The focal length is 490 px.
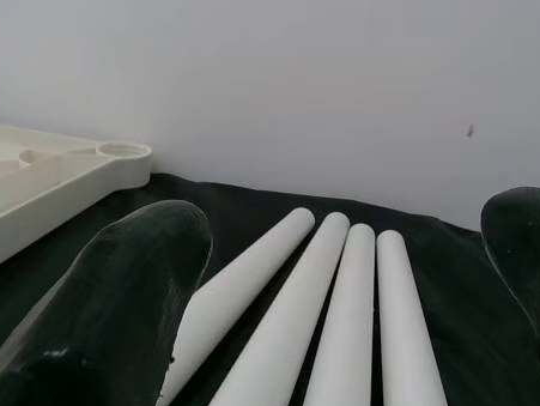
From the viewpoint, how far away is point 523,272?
0.280ft

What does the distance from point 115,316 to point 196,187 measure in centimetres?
46.2

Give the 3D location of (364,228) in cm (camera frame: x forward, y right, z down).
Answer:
(42.7, 8.5, 2.2)

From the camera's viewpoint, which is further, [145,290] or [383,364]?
[383,364]

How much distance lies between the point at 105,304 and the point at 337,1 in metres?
0.445

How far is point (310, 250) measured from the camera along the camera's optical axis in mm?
377

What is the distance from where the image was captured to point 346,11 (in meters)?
0.450

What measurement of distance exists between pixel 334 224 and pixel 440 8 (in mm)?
227

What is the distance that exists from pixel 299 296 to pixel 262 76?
25.9cm

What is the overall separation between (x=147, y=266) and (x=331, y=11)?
0.433 meters

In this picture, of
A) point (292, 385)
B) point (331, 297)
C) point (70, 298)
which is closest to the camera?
point (70, 298)

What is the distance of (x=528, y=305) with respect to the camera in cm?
8.6

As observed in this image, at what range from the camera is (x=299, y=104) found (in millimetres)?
486

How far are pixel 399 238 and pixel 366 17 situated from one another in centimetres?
21.4

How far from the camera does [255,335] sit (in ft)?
0.903

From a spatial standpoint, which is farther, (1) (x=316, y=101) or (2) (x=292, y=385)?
(1) (x=316, y=101)

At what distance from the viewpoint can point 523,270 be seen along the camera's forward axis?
0.085 m

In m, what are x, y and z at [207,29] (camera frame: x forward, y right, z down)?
(0.484, -0.063, -0.177)

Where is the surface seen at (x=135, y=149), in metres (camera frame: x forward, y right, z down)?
(0.532, -0.144, -0.059)

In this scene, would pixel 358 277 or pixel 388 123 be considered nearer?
pixel 358 277

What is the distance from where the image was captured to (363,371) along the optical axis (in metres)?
0.246

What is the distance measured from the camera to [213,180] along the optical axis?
527 mm

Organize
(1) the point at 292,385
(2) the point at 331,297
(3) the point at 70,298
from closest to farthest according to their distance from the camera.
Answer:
(3) the point at 70,298 → (1) the point at 292,385 → (2) the point at 331,297
